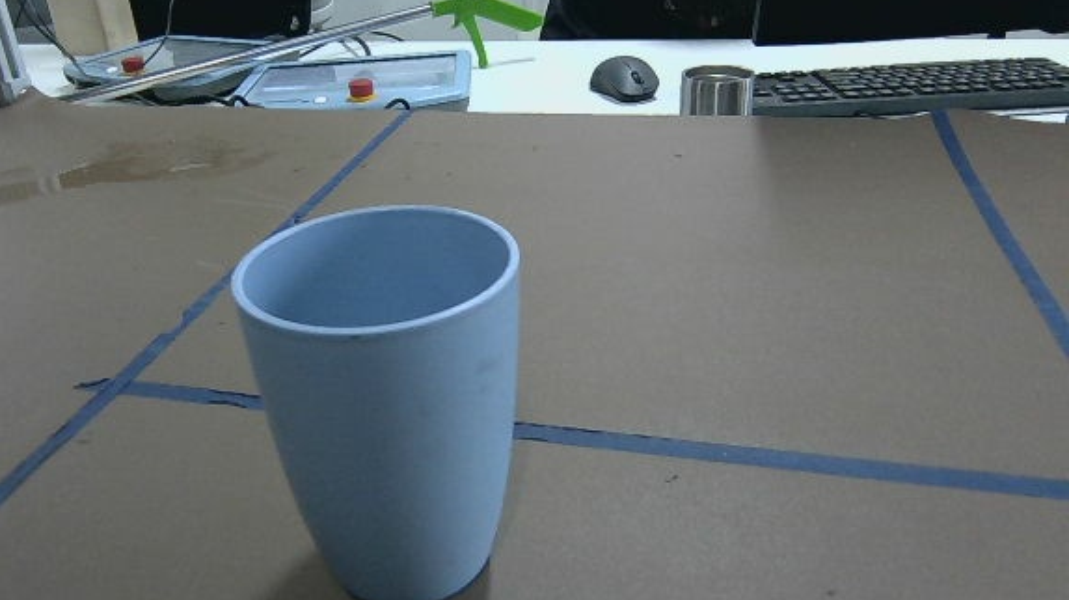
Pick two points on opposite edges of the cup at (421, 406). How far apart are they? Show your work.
Physical span ≈ 7.0 cm
Edges: (265, 406), (514, 406)
Apparent span = 514 − 265 = 249 px
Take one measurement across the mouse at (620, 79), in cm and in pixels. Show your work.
Physical span ≈ 8.5 cm
Edges: (591, 79), (658, 79)
Apparent span = 658 − 591 = 67 px
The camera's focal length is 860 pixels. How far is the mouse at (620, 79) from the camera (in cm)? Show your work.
Depth = focal length × physical span ÷ apparent span = 860 × 8.5 ÷ 67 = 109.1 cm
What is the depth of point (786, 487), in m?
0.302
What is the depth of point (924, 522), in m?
0.284
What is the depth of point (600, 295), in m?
0.430
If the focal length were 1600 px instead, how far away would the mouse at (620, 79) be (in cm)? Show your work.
Depth = focal length × physical span ÷ apparent span = 1600 × 8.5 ÷ 67 = 203.0 cm
